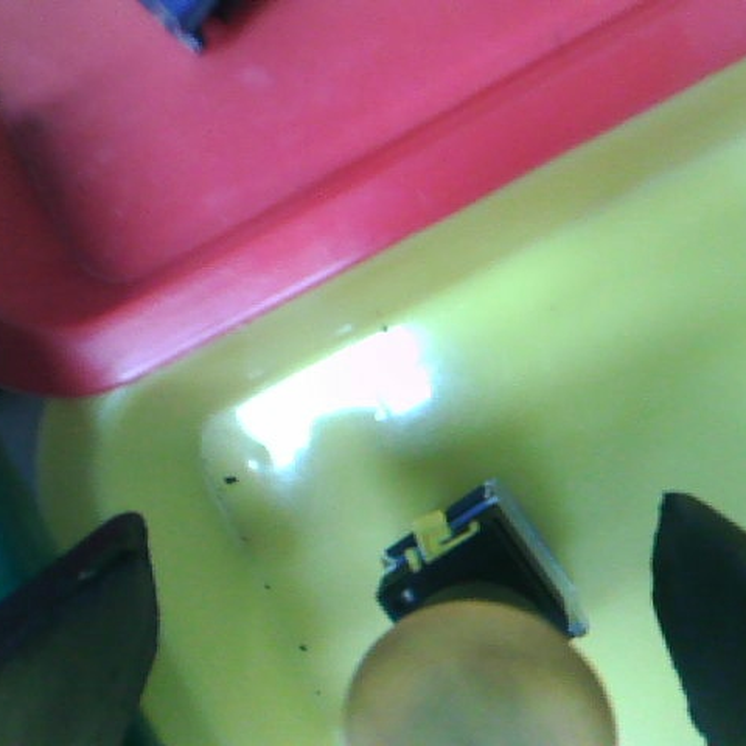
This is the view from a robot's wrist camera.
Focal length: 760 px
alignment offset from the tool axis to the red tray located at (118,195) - left 6.9 centimeters, then up 4.2 centimeters
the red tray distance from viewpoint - 18.6 centimeters
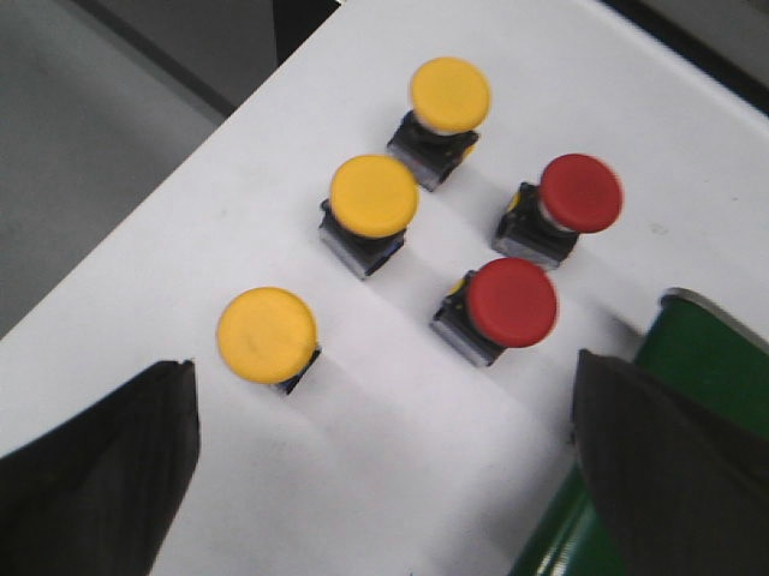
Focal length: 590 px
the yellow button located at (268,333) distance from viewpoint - 22.9 centimeters
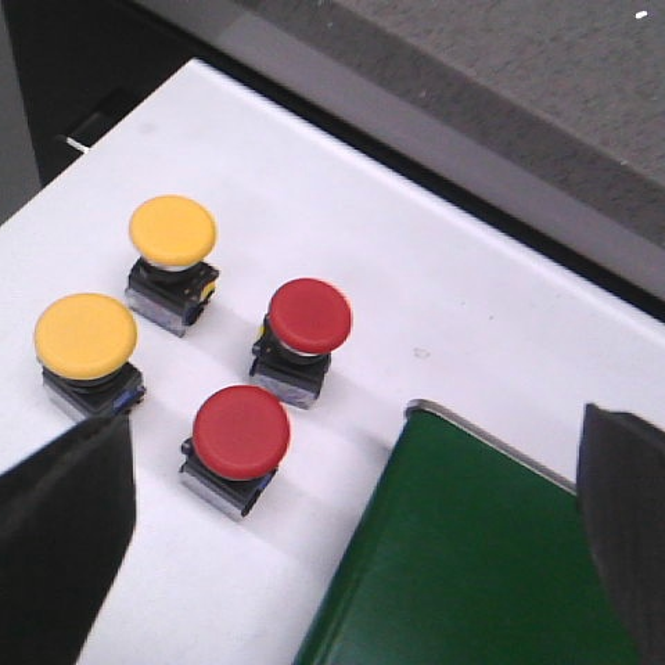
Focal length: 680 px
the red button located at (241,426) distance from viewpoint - 26.7 centimeters
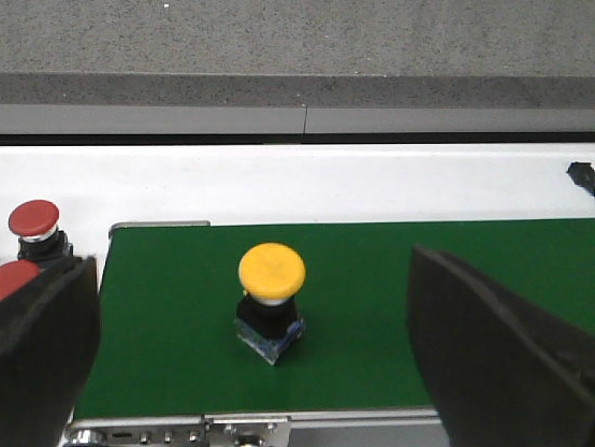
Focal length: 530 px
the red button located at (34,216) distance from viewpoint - 42.0 centimeters
